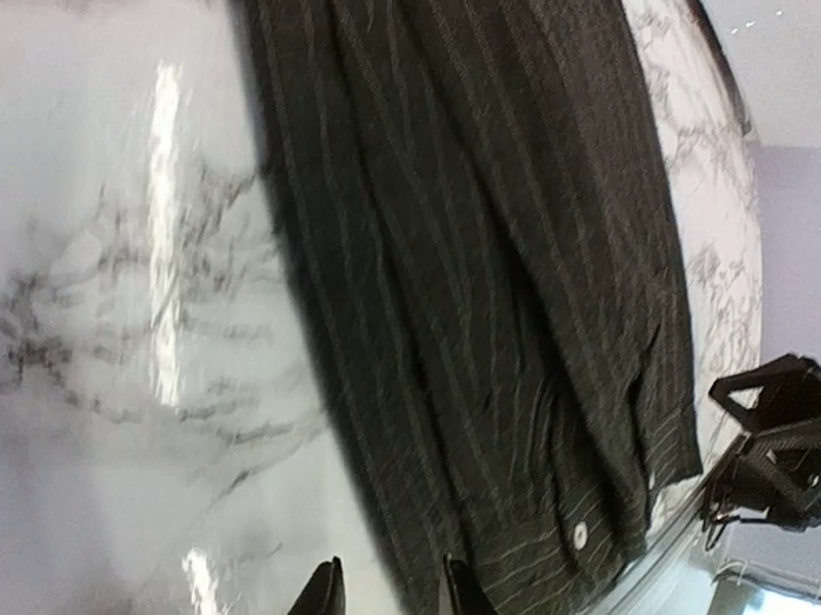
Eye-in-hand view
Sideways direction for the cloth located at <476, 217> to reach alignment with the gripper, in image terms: left.
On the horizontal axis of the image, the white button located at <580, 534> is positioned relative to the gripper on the right.
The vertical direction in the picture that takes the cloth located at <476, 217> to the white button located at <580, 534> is down.
